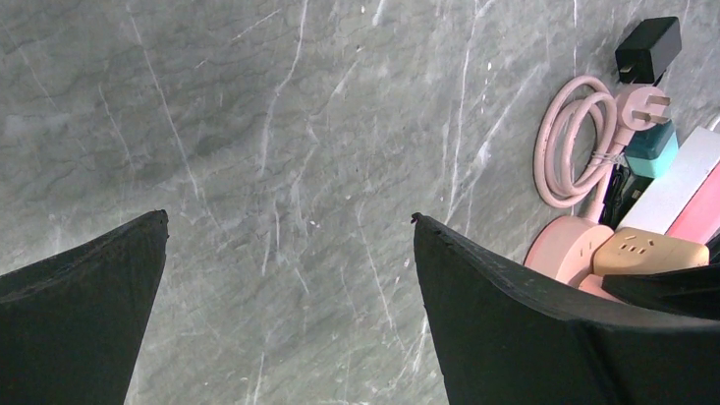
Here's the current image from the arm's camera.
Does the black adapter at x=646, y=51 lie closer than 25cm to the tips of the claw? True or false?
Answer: False
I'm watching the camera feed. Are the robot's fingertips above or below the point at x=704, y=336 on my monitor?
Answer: Above
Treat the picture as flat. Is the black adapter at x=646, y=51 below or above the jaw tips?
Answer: Above
